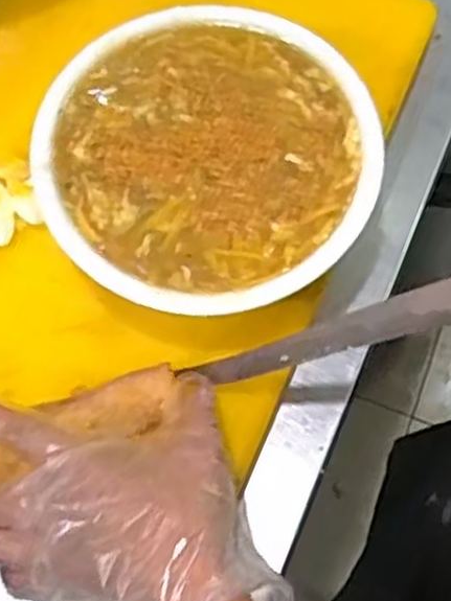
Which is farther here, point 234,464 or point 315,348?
point 234,464

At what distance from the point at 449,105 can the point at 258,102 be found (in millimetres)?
183

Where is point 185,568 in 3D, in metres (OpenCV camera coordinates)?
(-0.017, 0.117, 0.364)

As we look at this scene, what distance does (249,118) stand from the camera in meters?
0.492

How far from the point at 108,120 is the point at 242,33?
104mm

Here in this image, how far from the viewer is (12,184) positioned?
1.755 feet

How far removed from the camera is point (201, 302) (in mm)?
447

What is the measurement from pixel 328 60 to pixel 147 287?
18.6 centimetres

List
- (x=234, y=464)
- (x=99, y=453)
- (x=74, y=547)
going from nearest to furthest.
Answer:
1. (x=74, y=547)
2. (x=99, y=453)
3. (x=234, y=464)

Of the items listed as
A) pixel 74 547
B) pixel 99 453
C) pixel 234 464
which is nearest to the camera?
pixel 74 547

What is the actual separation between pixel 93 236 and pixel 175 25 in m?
0.154

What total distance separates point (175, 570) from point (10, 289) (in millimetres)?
229

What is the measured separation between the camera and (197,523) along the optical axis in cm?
37.4

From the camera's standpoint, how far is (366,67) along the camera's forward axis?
1.985ft

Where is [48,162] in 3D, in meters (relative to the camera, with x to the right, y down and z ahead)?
(-0.103, -0.081, 0.485)

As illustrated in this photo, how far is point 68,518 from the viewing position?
389 millimetres

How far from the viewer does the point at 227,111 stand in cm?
49.3

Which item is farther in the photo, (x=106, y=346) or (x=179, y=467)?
(x=106, y=346)

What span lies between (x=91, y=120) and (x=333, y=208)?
15.4 cm

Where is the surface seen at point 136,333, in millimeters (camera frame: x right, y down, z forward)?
(-54, 20, 510)

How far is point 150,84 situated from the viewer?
0.504 meters

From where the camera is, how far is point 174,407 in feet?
1.518
